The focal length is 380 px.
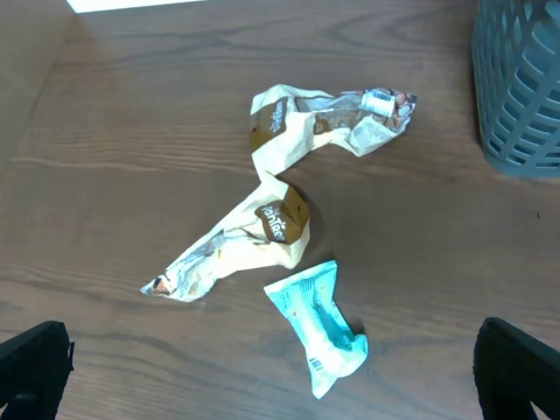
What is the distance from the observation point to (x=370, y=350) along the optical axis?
413 mm

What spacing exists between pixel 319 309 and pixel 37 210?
1.505 ft

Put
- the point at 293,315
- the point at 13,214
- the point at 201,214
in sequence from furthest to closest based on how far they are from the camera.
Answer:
the point at 13,214 → the point at 201,214 → the point at 293,315

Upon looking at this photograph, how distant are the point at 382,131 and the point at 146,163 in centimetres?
33.7

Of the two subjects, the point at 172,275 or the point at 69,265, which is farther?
the point at 69,265

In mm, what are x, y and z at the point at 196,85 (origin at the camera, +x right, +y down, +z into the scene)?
(-134, -199, 598)

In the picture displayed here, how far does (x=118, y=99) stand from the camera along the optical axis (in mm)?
618

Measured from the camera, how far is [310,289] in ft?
1.328

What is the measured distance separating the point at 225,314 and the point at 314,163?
8.81 inches

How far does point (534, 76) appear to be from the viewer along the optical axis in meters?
0.301

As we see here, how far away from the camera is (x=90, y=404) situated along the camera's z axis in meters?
0.438

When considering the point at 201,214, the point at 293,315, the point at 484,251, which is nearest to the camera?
the point at 293,315

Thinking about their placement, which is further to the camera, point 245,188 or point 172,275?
point 245,188

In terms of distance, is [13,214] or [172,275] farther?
[13,214]

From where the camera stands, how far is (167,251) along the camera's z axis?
0.496m

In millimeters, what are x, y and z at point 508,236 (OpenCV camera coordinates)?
(249, 29, 434)

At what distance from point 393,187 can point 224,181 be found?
0.724 feet

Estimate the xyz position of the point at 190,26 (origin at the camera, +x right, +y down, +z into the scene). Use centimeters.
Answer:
(-15.8, -32.4, 65.4)

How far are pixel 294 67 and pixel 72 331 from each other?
19.25 inches

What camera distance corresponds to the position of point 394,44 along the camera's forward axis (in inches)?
22.05

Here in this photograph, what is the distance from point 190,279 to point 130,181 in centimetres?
21.7

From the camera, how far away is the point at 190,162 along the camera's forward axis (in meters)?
0.544

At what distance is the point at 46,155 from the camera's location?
23.62 inches
